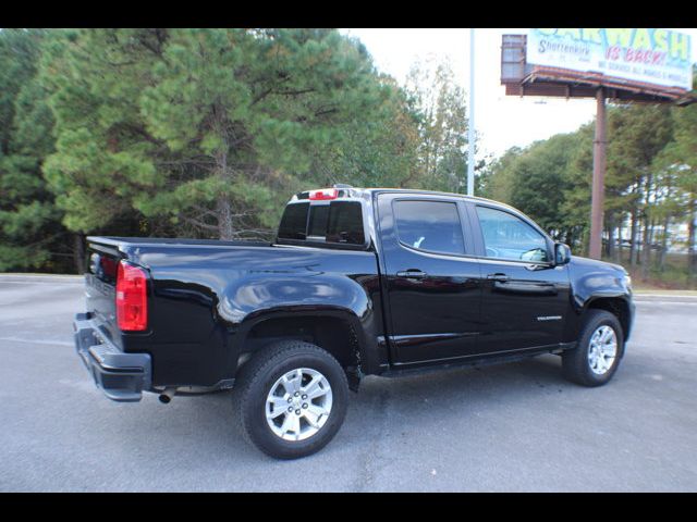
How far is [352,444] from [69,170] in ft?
40.2

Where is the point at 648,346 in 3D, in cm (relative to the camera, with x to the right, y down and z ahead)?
(413, 118, 674)

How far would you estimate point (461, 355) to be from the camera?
415 cm

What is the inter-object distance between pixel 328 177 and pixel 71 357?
12.5 meters

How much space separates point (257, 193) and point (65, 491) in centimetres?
1090

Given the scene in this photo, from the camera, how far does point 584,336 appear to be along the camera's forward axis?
485 centimetres

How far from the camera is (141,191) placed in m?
13.7

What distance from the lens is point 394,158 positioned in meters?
20.9

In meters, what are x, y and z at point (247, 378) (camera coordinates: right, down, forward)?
(-0.66, 0.78, 3.21)

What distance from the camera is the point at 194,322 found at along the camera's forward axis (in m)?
3.04

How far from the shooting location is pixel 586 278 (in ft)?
16.0

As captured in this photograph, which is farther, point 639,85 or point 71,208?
point 639,85

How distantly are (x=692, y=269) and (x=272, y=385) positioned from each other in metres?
30.0

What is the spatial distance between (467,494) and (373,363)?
43.5 inches

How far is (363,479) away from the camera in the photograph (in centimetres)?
308

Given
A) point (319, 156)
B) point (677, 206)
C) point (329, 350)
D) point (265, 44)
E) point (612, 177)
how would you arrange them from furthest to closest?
point (612, 177) → point (677, 206) → point (319, 156) → point (265, 44) → point (329, 350)

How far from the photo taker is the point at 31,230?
705 inches

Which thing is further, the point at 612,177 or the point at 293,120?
the point at 612,177

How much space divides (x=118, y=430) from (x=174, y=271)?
1631 millimetres

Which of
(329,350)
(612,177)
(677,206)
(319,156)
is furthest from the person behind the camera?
(612,177)

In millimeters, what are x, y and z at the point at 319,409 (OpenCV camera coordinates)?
(-203, 1047, 3445)

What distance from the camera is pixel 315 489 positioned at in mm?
2955

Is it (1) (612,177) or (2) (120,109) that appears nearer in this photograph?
(2) (120,109)
